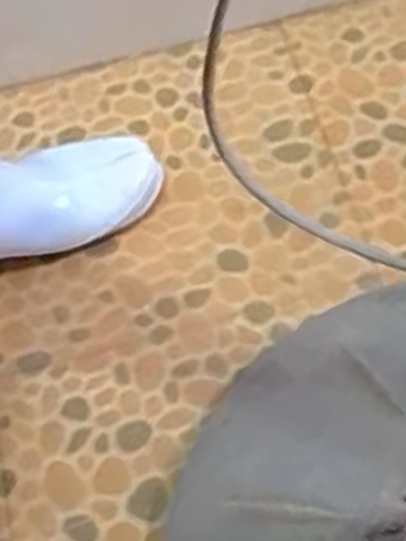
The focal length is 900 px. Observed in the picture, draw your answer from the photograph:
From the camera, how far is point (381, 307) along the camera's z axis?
0.64 meters

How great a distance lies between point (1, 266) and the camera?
2.415 feet

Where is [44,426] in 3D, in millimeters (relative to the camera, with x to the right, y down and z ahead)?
(-114, 112, 653)

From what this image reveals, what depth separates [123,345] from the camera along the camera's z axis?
0.68 meters

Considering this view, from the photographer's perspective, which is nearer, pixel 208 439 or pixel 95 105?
pixel 208 439

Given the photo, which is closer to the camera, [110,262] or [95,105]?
[110,262]

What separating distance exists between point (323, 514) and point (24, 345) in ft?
0.92

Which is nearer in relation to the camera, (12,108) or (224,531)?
(224,531)

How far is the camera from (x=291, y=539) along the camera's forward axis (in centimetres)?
52.5

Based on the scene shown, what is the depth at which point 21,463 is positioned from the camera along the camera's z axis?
25.06 inches

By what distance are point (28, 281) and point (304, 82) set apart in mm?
297

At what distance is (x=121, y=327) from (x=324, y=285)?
158mm

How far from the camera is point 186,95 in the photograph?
0.83 metres

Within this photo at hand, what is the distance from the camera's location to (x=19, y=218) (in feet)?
2.23

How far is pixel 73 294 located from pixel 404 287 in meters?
0.26

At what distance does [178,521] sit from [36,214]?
10.22 inches

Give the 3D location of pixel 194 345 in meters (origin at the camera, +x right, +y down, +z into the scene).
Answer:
(-0.007, 0.056, 0.673)

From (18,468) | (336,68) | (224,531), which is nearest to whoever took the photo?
(224,531)

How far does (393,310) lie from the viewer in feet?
2.07

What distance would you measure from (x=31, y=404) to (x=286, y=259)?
0.22 meters

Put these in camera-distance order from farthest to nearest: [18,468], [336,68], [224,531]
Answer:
1. [336,68]
2. [18,468]
3. [224,531]

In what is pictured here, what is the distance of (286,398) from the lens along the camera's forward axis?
594 millimetres

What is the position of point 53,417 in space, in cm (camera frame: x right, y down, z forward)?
(-10.8, 10.6, 65.6)
